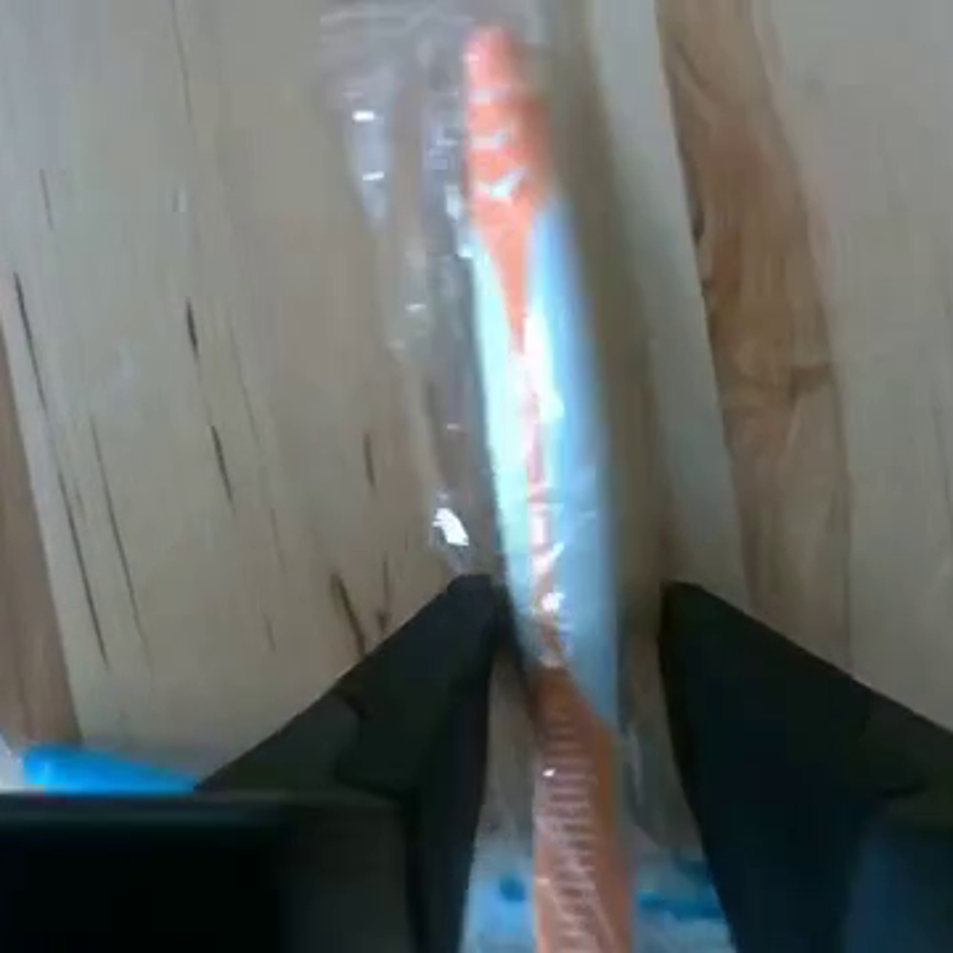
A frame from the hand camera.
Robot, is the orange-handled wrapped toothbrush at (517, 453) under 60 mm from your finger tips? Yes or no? Yes.
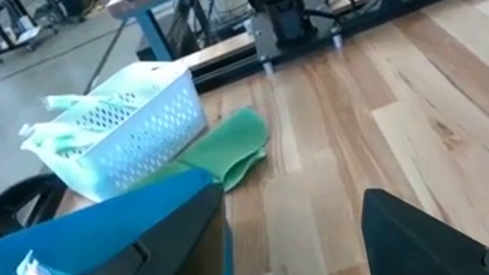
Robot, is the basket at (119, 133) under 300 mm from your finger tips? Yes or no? No.
